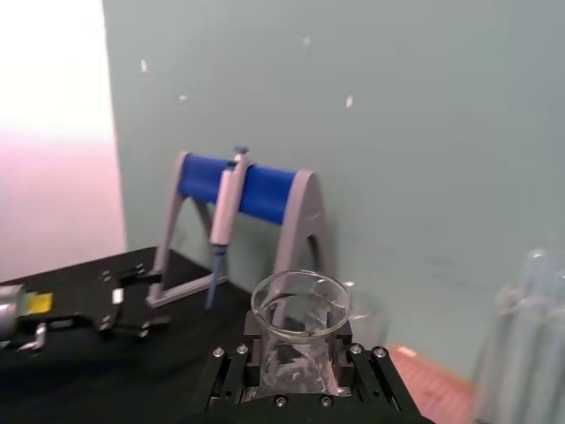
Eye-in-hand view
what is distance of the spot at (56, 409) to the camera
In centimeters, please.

40.0 centimeters

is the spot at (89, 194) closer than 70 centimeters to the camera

No

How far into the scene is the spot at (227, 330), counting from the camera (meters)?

0.561 meters

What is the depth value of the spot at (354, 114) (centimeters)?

45.8 centimeters

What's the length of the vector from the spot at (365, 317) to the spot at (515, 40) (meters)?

0.318 meters

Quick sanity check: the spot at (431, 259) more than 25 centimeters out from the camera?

Yes

